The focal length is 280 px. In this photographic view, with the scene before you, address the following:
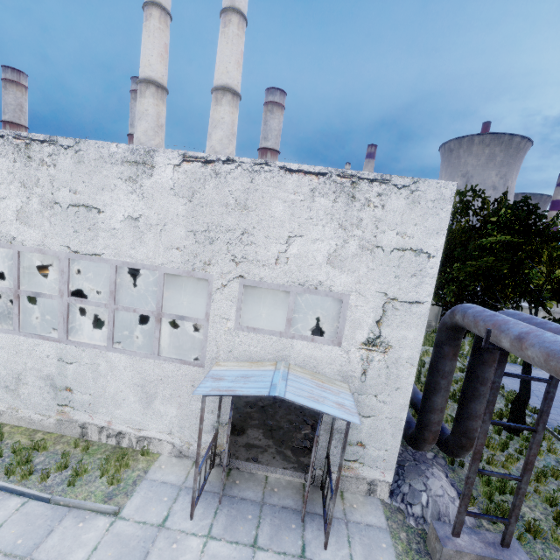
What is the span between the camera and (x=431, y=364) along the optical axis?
7.36 m

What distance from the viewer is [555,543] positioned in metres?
6.70

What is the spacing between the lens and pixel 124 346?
13727mm

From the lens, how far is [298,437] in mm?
8977

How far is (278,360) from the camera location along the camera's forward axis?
7051 millimetres

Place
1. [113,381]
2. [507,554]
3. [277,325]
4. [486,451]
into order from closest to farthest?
[507,554]
[113,381]
[486,451]
[277,325]

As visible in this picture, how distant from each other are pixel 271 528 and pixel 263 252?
6.17 m

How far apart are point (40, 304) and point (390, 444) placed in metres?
18.4

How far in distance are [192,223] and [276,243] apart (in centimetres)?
210

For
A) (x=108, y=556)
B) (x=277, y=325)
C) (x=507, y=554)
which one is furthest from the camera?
(x=277, y=325)

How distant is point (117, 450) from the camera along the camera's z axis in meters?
7.68

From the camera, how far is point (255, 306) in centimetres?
1530

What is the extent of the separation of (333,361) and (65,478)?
7.00m

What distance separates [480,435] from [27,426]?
11551mm

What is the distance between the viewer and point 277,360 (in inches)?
278

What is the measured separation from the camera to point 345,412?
5.61 metres

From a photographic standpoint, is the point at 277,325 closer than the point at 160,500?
No

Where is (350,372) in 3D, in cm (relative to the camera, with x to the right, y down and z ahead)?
(174, 228, 692)

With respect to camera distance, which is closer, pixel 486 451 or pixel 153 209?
pixel 153 209

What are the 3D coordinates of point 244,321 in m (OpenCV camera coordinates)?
(-1.89, 2.22, 14.97)

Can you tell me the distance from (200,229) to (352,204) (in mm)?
3626

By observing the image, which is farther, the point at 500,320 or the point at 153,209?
the point at 153,209

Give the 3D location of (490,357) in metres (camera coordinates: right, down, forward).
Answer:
(5.23, 1.93, 6.96)
